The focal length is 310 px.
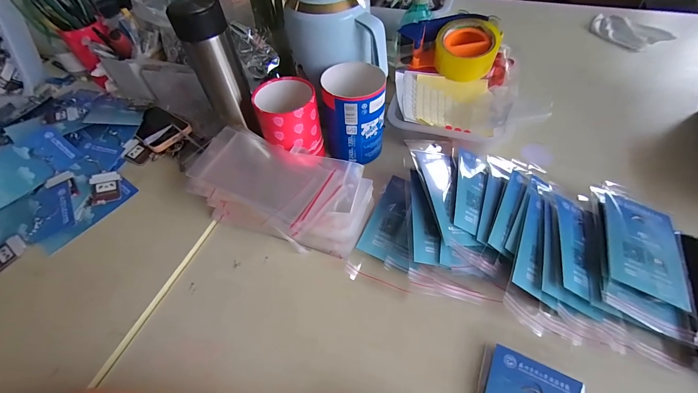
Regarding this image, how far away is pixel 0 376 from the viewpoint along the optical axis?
1.424ft

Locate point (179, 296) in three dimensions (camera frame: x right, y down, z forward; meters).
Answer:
(-0.209, 0.123, 0.386)

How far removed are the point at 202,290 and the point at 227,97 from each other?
268mm

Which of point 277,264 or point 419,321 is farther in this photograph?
point 277,264

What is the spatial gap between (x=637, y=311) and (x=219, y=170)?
51.2 centimetres

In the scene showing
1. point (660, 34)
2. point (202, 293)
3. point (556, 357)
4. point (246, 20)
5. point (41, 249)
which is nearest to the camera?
point (556, 357)

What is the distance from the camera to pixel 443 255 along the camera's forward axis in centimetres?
36.8

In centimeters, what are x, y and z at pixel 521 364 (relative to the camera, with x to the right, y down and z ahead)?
(17.3, 16.9, 31.4)

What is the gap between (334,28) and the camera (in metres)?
0.443

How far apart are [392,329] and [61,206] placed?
0.495m

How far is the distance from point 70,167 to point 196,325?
0.342 meters

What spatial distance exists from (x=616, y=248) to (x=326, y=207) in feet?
1.104

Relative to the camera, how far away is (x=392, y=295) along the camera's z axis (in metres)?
0.380

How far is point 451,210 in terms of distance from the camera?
1.253ft

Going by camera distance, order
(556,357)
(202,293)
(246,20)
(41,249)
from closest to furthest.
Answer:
(556,357) → (202,293) → (41,249) → (246,20)

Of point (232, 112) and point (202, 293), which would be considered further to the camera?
point (232, 112)

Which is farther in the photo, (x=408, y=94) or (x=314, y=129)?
(x=408, y=94)

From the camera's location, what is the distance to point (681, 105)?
0.549 m

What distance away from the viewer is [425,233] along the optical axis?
0.381 m

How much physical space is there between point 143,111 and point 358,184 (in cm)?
46.2

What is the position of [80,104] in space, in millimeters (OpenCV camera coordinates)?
(-499, -171, 580)

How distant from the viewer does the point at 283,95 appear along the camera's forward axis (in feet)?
1.453

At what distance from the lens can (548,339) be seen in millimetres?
338
